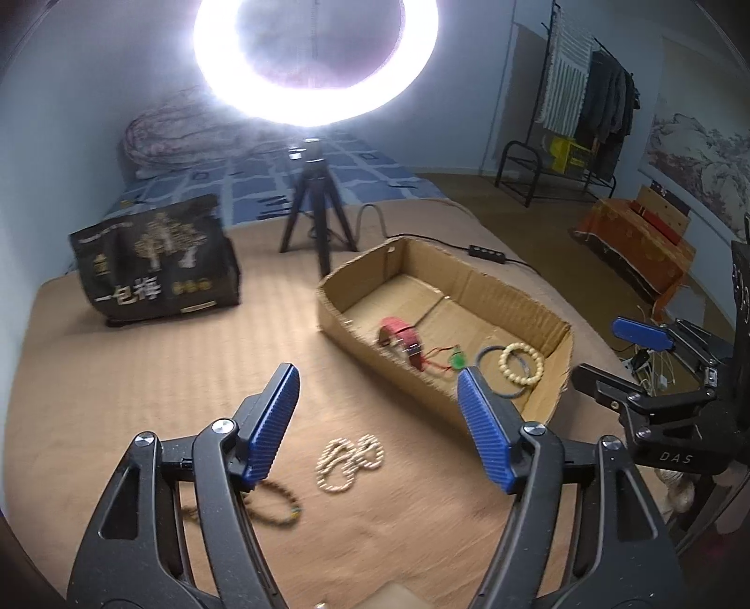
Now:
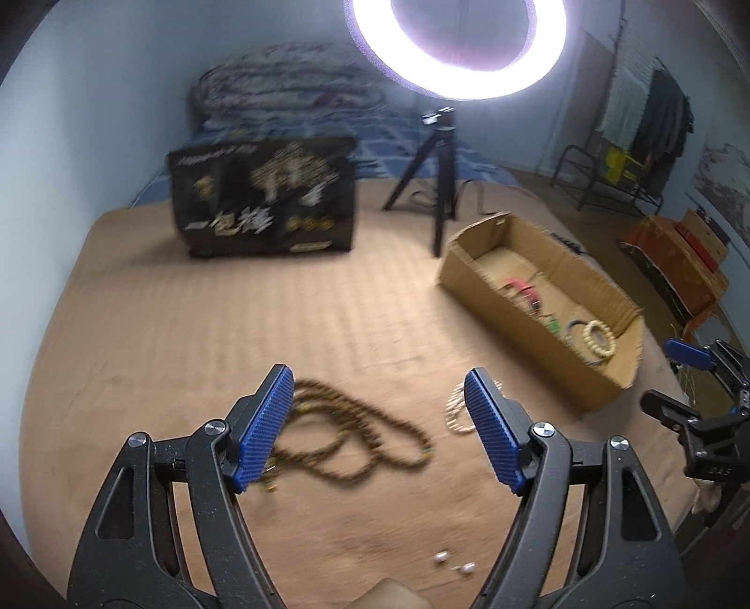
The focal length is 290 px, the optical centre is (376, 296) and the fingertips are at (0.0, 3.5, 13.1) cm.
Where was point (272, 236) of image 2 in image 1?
[164, 301]
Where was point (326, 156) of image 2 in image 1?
[191, 219]
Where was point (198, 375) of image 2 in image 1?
[112, 438]
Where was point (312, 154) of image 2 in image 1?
[177, 221]
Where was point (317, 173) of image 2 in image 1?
[188, 236]
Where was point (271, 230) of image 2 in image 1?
[162, 296]
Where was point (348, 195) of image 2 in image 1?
[219, 253]
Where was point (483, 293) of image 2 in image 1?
[352, 341]
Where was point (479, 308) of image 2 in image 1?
[358, 355]
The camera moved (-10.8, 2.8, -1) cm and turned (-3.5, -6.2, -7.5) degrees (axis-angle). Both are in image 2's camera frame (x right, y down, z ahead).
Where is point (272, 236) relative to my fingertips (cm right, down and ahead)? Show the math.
Match in image 1: (164, 301)
Lens distortion: too large to triangulate
Estimated depth ~ 33.3 cm
Right of the camera ~ -12.7 cm
Down from the camera ~ -7.3 cm
From the fingertips = (right, down, depth) - fingertips = (-12.7, -7.3, 33.3) - (0.0, 3.5, 13.1) = (-12.7, -10.8, 20.2) cm
If I closed now, would that point be between the fingertips? no
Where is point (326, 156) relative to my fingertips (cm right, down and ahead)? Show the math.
Match in image 1: (191, 219)
Lens distortion: too large to triangulate
Estimated depth ~ 29.1 cm
Right of the camera ~ -5.5 cm
Down from the camera ~ -15.5 cm
From the fingertips = (right, down, depth) - fingertips = (-5.5, -15.5, 29.1) - (0.0, 3.5, 13.1) = (-5.5, -19.0, 16.0) cm
If I closed now, would that point be between the fingertips? no
